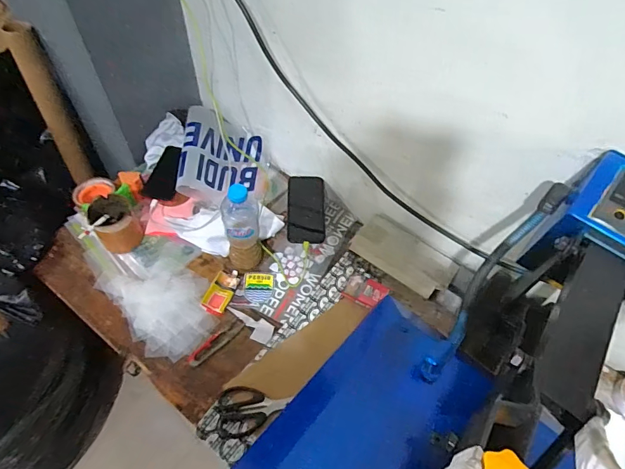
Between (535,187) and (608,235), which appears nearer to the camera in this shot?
(608,235)

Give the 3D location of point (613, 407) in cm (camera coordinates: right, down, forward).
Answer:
(51.6, 29.7, 70.3)

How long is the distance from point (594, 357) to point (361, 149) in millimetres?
507

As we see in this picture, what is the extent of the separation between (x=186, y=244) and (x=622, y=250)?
747 millimetres

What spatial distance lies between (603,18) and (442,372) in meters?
0.44

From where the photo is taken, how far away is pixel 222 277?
821mm

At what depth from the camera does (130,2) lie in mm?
823

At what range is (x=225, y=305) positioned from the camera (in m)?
0.80

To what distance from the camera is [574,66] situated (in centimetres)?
48.7

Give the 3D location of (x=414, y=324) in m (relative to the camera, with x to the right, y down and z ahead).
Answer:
(0.136, 0.120, 0.550)

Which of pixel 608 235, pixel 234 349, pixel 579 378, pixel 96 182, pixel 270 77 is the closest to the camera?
pixel 579 378

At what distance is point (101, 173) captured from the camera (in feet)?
4.17

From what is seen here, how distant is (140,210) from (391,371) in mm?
663

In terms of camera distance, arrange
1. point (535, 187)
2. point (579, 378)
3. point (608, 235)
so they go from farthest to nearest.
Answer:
1. point (535, 187)
2. point (608, 235)
3. point (579, 378)

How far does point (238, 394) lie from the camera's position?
66.4 cm

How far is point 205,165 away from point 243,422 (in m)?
0.54

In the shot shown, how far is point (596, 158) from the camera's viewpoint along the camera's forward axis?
52.2cm

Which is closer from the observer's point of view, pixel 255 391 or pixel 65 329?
pixel 255 391

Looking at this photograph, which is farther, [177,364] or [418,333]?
[177,364]

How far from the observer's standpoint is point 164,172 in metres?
0.91

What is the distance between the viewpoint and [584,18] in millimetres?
457

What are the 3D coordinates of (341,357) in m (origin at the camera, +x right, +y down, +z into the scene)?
(0.036, 0.152, 0.507)

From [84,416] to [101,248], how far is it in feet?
2.03
